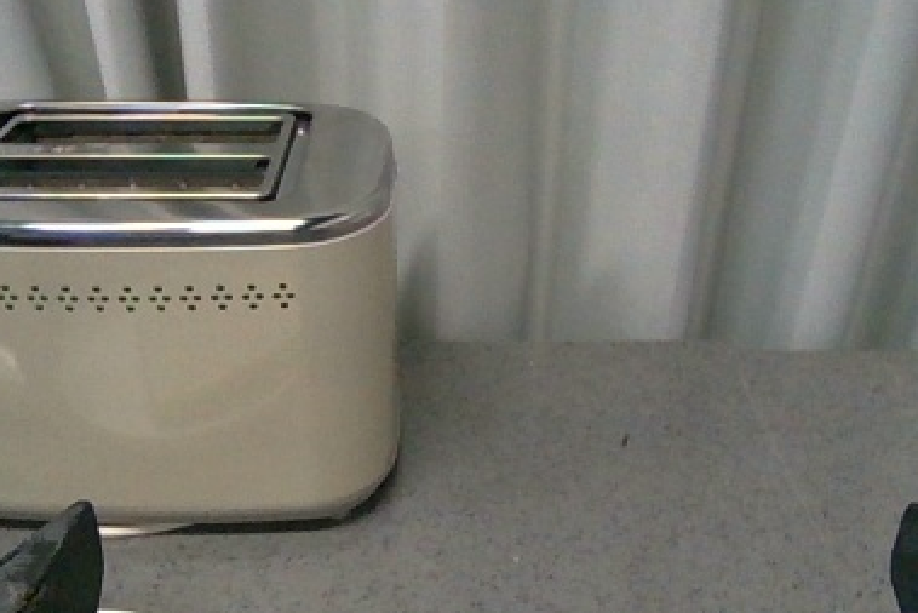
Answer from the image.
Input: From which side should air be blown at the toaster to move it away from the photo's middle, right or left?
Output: right
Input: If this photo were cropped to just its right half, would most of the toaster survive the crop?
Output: no
